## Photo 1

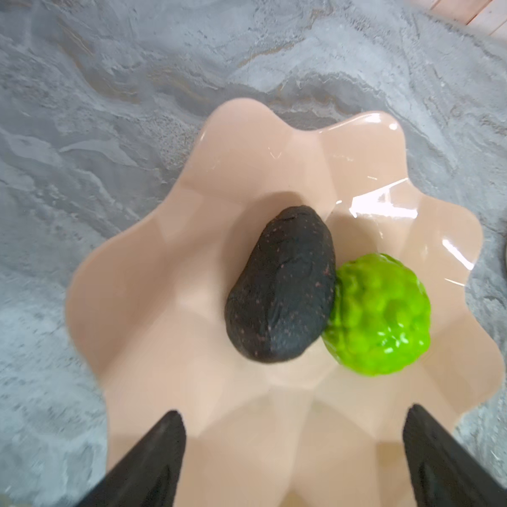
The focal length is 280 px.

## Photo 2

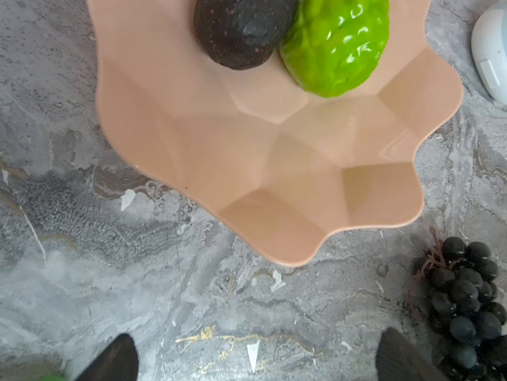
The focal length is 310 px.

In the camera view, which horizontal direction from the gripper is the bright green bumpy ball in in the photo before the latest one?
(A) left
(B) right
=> B
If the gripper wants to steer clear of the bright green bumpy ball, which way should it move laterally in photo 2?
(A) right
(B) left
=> B
